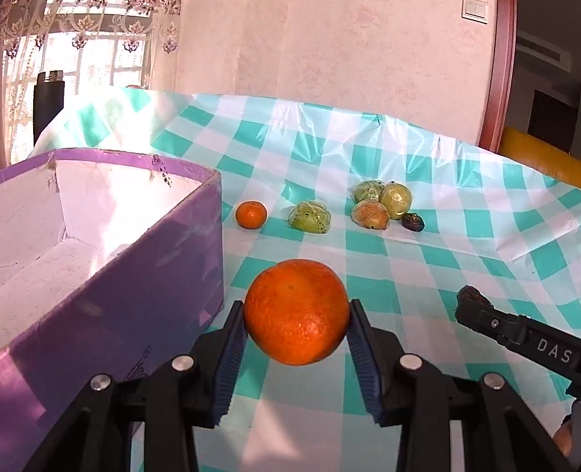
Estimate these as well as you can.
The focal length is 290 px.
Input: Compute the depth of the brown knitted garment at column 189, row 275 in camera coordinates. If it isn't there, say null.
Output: null
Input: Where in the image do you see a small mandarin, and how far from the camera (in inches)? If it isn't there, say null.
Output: column 251, row 214, 14.4 in
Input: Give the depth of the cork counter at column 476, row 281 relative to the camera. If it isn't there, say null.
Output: null
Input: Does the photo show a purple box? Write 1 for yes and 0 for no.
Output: 1
